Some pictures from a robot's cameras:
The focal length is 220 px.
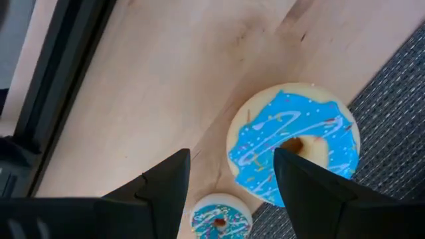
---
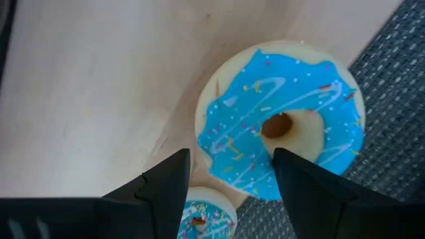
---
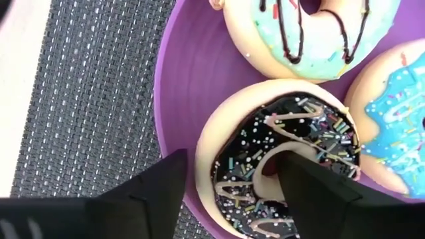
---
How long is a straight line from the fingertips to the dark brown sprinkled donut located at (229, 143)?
2.7 cm
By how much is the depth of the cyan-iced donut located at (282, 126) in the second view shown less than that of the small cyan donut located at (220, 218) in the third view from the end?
4.0 cm
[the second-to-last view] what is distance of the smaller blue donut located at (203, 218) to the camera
13.2 cm
